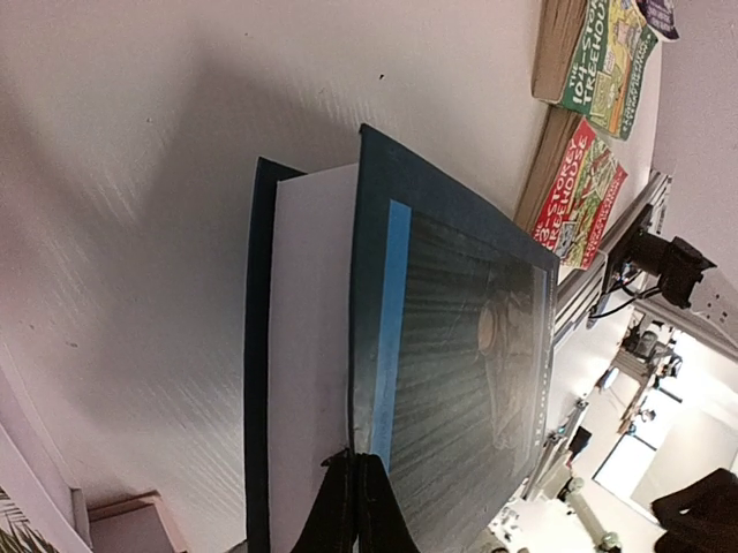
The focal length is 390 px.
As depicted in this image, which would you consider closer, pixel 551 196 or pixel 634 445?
pixel 551 196

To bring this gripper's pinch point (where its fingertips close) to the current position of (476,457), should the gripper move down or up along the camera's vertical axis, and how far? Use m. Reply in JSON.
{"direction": "down", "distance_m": 0.031}

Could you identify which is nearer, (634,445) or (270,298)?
(270,298)

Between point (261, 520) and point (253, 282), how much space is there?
0.08 m

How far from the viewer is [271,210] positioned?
4.67 inches

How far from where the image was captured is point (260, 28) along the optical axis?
132 mm

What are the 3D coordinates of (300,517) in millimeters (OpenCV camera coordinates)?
(-18, 77, 105)

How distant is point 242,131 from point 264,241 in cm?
5.9

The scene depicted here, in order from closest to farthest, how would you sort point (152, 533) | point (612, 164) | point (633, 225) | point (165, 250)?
1. point (165, 250)
2. point (152, 533)
3. point (612, 164)
4. point (633, 225)

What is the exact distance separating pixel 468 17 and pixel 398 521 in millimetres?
236

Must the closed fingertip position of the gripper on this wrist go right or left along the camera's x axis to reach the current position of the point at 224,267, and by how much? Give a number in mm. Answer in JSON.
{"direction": "left", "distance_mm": 59}

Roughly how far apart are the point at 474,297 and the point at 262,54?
0.13 m

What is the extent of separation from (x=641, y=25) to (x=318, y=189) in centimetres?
39.9

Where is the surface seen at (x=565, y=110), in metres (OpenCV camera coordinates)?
(0.162, -0.125, 0.260)

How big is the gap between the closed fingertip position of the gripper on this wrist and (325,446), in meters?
0.01

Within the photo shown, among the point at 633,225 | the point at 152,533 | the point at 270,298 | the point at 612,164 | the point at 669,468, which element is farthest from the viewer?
the point at 669,468

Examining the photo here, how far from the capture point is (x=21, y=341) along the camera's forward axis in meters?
0.12

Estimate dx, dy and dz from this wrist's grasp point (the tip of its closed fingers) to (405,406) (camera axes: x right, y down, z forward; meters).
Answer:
(0.014, -0.014, 0.014)

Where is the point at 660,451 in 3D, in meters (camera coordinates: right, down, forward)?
(3.407, 2.039, 3.196)

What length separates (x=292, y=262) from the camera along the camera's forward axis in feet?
0.36

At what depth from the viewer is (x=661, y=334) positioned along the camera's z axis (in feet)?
11.22

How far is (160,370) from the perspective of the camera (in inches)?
6.56

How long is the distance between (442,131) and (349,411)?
0.17m

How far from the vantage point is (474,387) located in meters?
0.15

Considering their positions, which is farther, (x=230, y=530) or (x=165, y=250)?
(x=230, y=530)

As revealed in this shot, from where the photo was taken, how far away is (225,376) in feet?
0.63

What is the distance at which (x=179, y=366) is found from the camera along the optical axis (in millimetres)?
173
